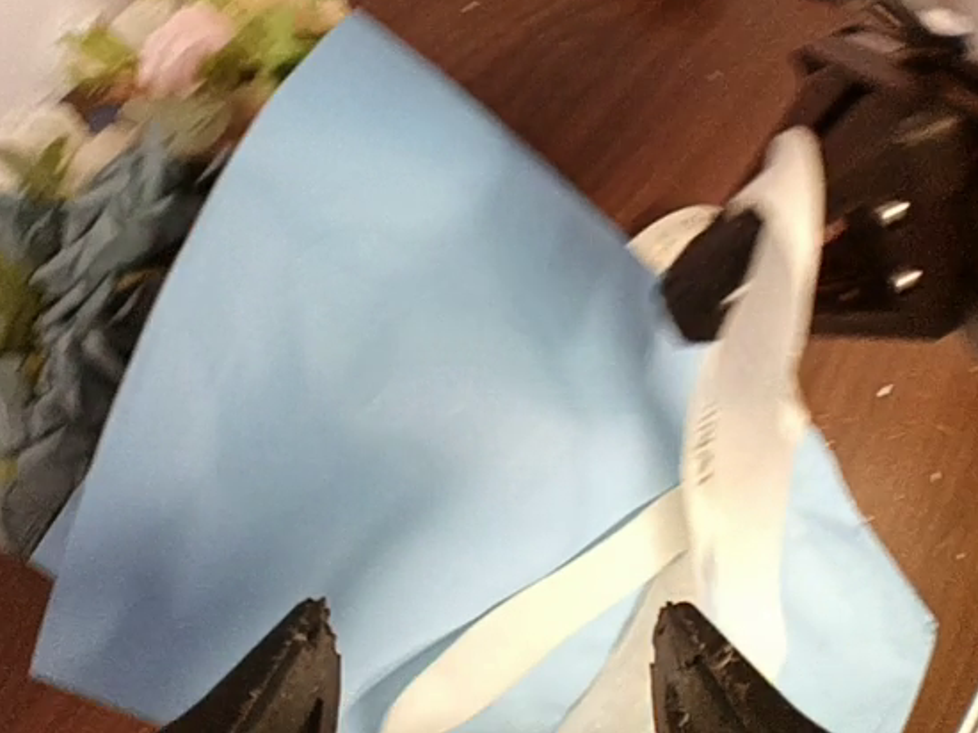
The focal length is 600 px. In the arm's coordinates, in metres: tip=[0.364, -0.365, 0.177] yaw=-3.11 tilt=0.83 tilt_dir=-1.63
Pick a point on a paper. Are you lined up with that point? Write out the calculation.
Paper: pixel (402, 346)
Spot straight below the gripper: (468, 606)
Gap right in the image ≈ -0.020 m
Gap up in the image ≈ 0.070 m
Image right, in the arm's axes = (cos(yaw), sin(yaw)) = (cos(-3.11), sin(-3.11)) = (-1.000, -0.032)
Image up, in the arm's axes = (-sin(yaw), cos(yaw)) = (0.032, -1.000)
Move = gap right × image right + gap up × image up = -0.020 × (-1.000, -0.032) + 0.070 × (0.032, -1.000) = (0.022, -0.069) m
Goal = tip + move = (0.364, -0.365) + (0.022, -0.069) = (0.386, -0.434) m
Distance to move = √(0.022² + (-0.069)²) = 0.072 m
Lined up (within 0.02 m)? 0.072 ≥ 0.02, so no
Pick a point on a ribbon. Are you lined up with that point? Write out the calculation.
Ribbon: pixel (740, 415)
Spot straight below the gripper: (468, 606)
Gap right in the image ≈ 0.067 m
Gap up in the image ≈ 0.047 m
Image right, in the arm's axes = (cos(yaw), sin(yaw)) = (cos(-3.11), sin(-3.11)) = (-1.000, -0.032)
Image up, in the arm's axes = (-sin(yaw), cos(yaw)) = (0.032, -1.000)
Move = gap right × image right + gap up × image up = 0.067 × (-1.000, -0.032) + 0.047 × (0.032, -1.000) = (-0.065, -0.049) m
Goal = tip + move = (0.364, -0.365) + (-0.065, -0.049) = (0.299, -0.414) m
Distance to move = √((-0.065)² + (-0.049)²) = 0.081 m
Lined up (within 0.02 m)? 0.081 ≥ 0.02, so no
